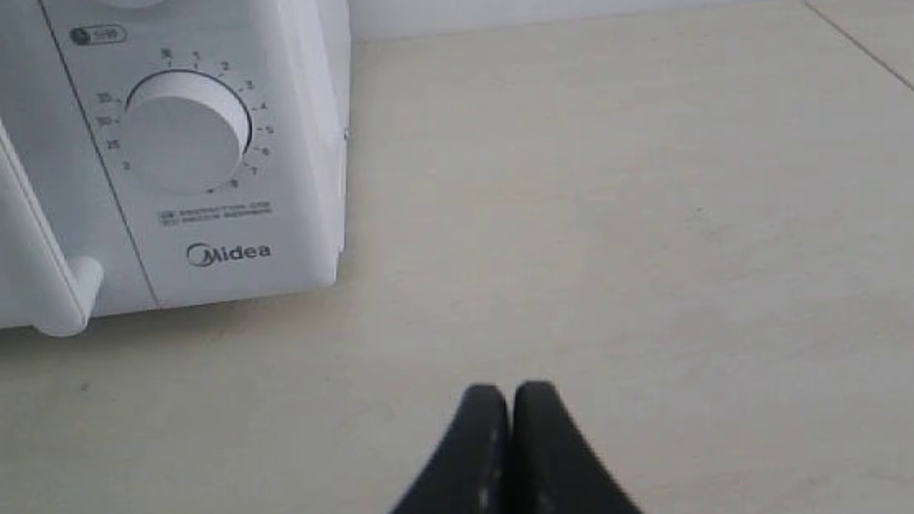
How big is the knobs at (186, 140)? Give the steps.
Physical span ≈ 4.8 cm
Edges: (186, 71), (186, 191)
Apparent span = 191 - 71 = 120 px
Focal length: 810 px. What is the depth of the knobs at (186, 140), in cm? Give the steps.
Distance = focal length × physical span / apparent span = 810 × 4.8 / 120 = 32.4 cm
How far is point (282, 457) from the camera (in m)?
0.327
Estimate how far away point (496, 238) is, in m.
0.441
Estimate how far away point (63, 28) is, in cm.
29.4
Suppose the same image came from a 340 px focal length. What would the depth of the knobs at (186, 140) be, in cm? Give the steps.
Distance = focal length × physical span / apparent span = 340 × 4.8 / 120 = 13.6 cm
